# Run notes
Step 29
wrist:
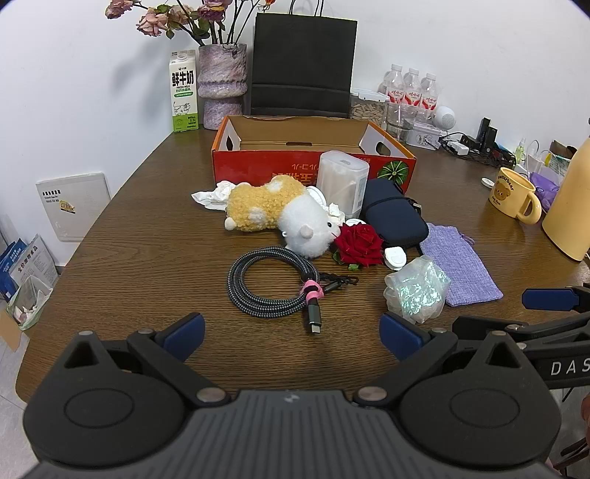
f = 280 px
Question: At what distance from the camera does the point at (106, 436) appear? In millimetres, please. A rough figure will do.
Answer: Around 36 millimeters.

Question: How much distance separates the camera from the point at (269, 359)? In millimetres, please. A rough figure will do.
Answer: 219 millimeters from the camera.

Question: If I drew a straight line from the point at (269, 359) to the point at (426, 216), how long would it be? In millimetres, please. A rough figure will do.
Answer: Estimated: 336 millimeters.

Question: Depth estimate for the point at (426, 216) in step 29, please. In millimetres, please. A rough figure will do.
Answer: That's 409 millimeters.

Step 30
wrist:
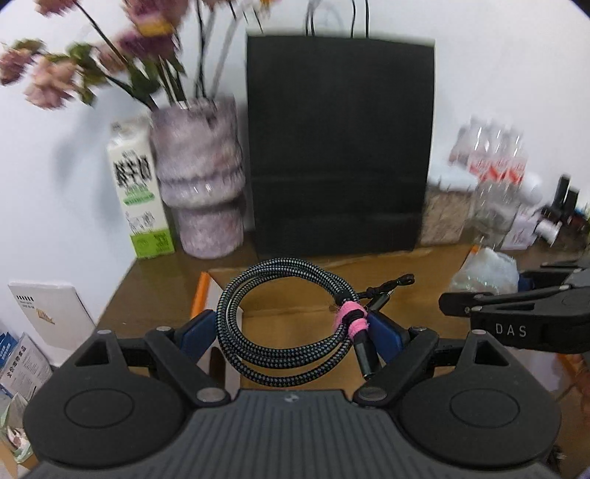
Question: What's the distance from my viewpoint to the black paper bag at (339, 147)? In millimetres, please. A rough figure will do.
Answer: Approximately 348 millimeters.

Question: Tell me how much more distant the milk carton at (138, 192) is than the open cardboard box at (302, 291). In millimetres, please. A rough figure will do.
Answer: The milk carton at (138, 192) is farther by 63 millimeters.

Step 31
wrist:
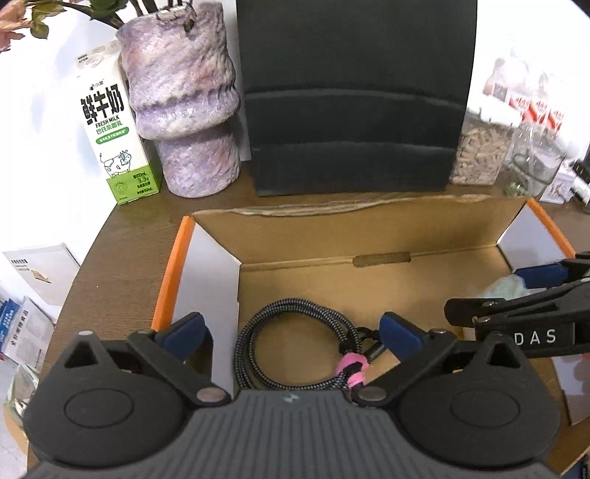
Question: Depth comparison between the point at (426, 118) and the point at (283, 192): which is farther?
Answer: The point at (283, 192) is more distant.

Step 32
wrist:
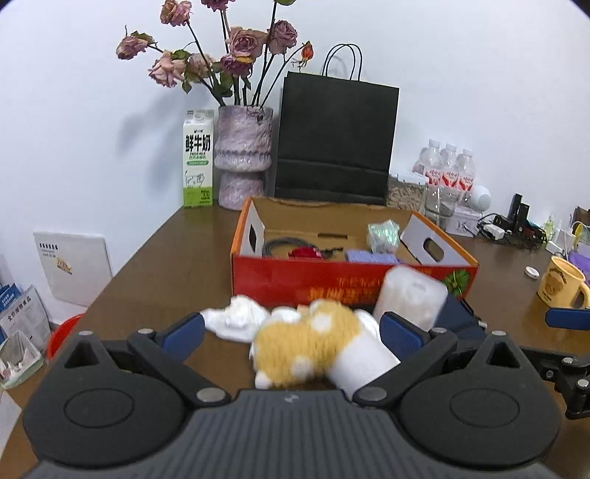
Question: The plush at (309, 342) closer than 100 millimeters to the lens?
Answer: No

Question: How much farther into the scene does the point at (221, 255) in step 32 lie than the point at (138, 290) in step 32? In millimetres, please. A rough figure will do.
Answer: Just about 109 millimeters.

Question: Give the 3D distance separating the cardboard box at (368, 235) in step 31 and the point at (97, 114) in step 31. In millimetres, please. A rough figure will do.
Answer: Around 352 millimeters, point to point.

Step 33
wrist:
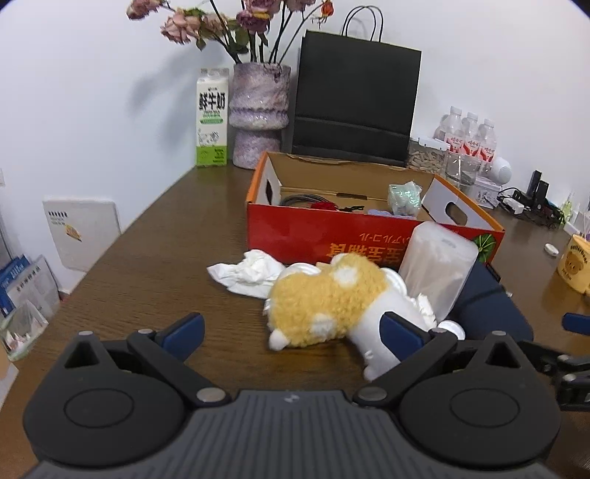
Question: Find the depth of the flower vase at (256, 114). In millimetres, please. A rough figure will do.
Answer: About 519 millimeters from the camera.

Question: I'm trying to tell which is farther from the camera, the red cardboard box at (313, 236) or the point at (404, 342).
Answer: The red cardboard box at (313, 236) is further.

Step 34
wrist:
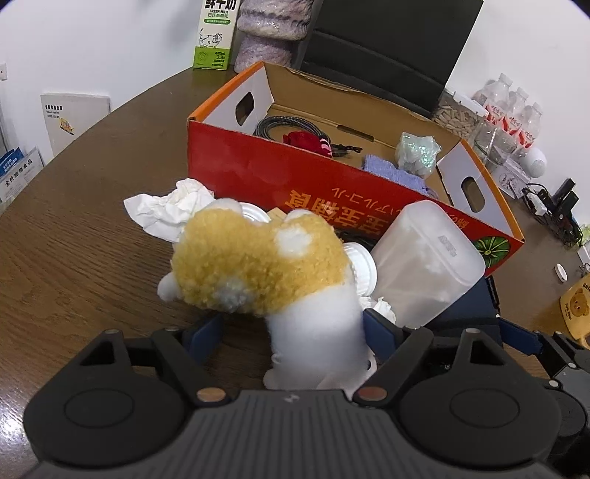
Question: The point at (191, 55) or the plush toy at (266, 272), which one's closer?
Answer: The plush toy at (266, 272) is closer.

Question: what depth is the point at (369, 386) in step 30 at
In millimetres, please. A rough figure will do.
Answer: Maybe 63 millimeters.

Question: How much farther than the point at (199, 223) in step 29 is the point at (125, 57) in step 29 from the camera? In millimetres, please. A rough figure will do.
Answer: Around 224 millimeters deeper.

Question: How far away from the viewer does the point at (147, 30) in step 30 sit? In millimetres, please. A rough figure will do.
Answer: Roughly 174 millimeters.

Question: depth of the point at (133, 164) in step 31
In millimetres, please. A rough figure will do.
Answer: Maybe 321 millimeters.

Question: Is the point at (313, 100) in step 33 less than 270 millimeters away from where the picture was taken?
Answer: No

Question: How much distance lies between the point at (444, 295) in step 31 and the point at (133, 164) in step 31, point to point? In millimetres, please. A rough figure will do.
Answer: roughly 401 millimeters

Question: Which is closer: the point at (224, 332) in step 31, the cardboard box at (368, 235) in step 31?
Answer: The nearer one is the point at (224, 332) in step 31.

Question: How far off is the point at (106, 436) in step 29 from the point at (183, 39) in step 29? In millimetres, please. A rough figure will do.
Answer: I'd say 886 millimeters.

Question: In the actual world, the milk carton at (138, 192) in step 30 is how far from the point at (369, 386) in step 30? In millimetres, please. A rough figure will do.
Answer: About 425 millimeters.

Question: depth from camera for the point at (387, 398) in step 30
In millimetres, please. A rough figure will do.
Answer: Its depth is about 58 millimeters.

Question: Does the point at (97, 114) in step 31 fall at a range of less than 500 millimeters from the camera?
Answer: Yes

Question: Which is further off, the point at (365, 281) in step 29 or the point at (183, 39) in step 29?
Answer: The point at (183, 39) in step 29 is the more distant one.

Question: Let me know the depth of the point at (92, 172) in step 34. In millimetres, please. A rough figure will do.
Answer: 219 millimeters, roughly.

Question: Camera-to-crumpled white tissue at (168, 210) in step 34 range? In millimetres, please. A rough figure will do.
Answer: It's roughly 187 millimeters from the lens.

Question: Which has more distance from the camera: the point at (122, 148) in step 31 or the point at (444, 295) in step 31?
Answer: The point at (122, 148) in step 31 sits farther back.

